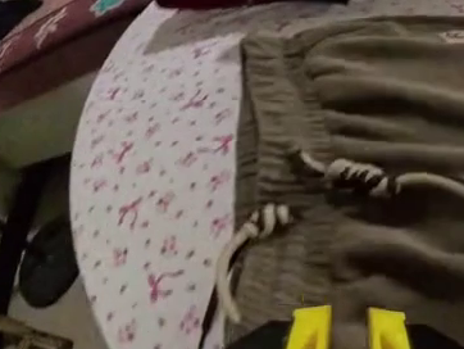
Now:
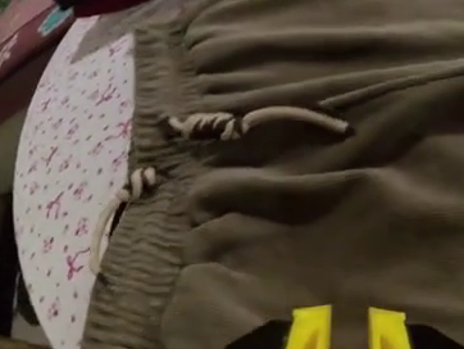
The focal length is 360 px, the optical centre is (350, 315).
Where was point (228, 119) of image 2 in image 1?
[381, 176]
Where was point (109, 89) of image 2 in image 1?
[199, 94]
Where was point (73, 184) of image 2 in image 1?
[156, 192]
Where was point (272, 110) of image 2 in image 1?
[424, 177]
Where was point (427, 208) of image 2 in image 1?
out of view
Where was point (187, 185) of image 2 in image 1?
[325, 233]
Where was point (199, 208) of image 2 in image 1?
[345, 264]
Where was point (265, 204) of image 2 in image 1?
[411, 273]
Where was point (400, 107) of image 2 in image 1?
out of view
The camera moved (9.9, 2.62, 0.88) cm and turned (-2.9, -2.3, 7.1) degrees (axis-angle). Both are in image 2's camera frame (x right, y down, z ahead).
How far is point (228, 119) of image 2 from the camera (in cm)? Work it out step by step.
In image 1: (381, 176)
Lens distortion: too large to triangulate
Depth ≈ 21.7 cm
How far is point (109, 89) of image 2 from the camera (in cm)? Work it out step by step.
In image 1: (199, 94)
Lens distortion: too large to triangulate
Depth ≈ 30.9 cm
